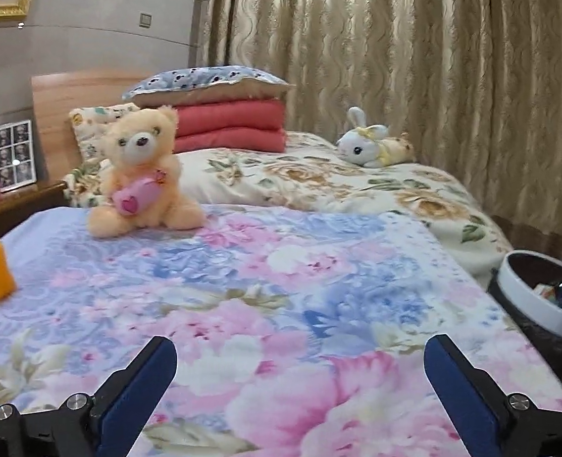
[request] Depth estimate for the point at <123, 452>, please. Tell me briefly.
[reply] That's 5.6 cm.
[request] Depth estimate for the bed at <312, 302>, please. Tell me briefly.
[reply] That's 31.6 cm.
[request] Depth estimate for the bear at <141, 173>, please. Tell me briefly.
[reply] That's 44.3 cm.
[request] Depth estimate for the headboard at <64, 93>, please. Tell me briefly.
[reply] That's 95.3 cm.
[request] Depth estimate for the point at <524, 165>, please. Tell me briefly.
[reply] That's 131.5 cm.
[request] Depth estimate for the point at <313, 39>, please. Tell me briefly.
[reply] That's 154.8 cm.
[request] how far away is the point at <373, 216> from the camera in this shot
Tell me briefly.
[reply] Depth: 58.3 cm.
